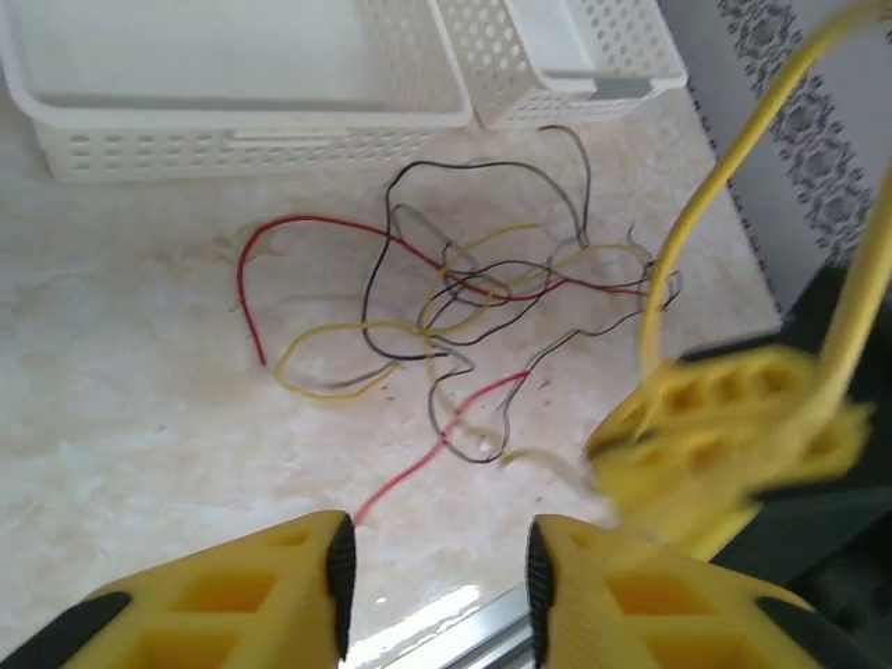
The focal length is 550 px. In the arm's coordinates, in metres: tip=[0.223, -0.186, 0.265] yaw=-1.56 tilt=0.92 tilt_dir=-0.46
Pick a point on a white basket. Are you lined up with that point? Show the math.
White basket: at (239, 140)
Where the gripper would land, going straight down: (203, 531)
Error right in the image: about -0.019 m (measured in the arm's xy plane; from this camera angle, the point appears right of the landing spot)
Error up in the image: about 0.210 m
Image right, in the arm's axes = (cos(yaw), sin(yaw)) = (cos(-1.56), sin(-1.56)) = (0.011, -1.000)
Image up, in the arm's axes = (-sin(yaw), cos(yaw)) = (1.000, 0.011)
Move = error right * image right + error up * image up = -0.019 * (0.011, -1.000) + 0.210 * (1.000, 0.011) = (0.210, 0.021) m
Goal = tip + move = (0.223, -0.186) + (0.210, 0.021) = (0.433, -0.165) m
Distance to move = sqrt(0.210^2 + 0.021^2) = 0.211 m
Lined up (within 0.02 m)? 0.211 >= 0.02, so no
